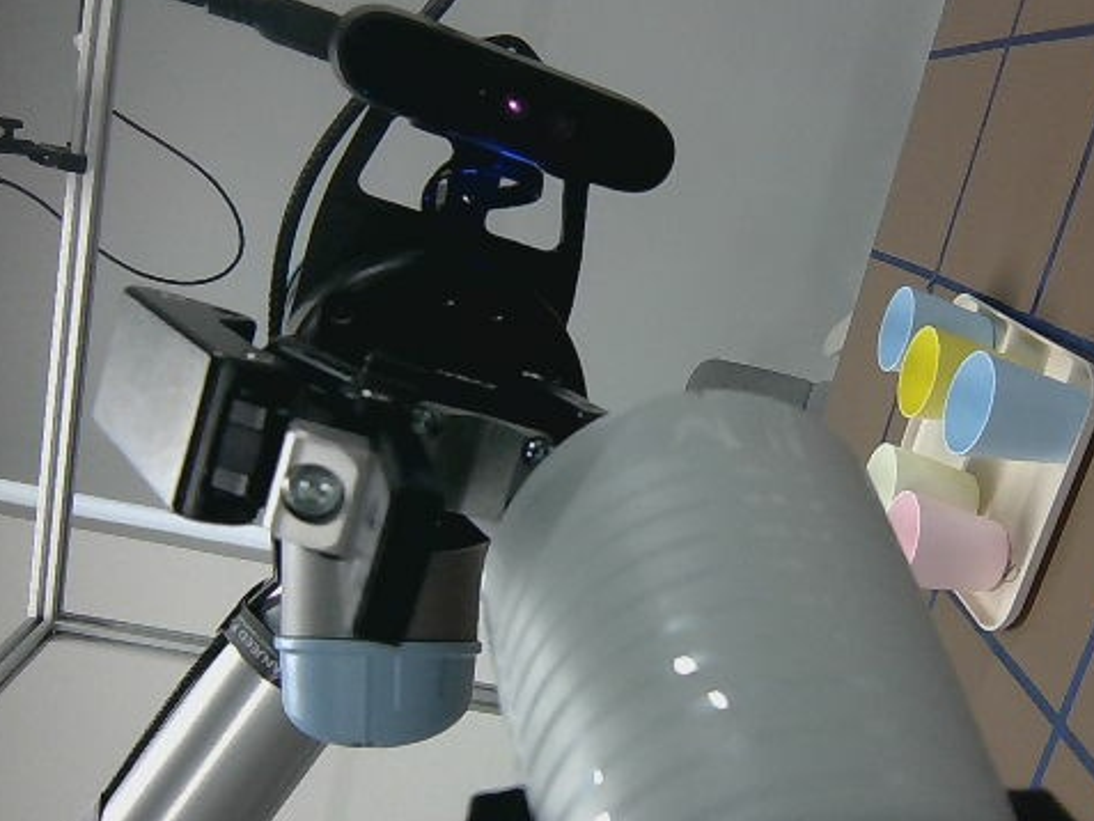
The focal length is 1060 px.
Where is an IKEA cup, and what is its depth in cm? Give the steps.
Location: (1010, 409)
Edges: (948, 395), (1076, 438)
Size in pixels = √((1076 - 948)² + (438 - 395)²) = 135 px
Physical size ≈ 9.8 cm
Depth = focal length · physical size / size in pixels = 1060 · 9.8 / 135 = 76.9 cm
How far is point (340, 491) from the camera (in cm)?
18.1
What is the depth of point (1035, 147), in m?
0.937
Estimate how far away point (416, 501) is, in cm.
18.8
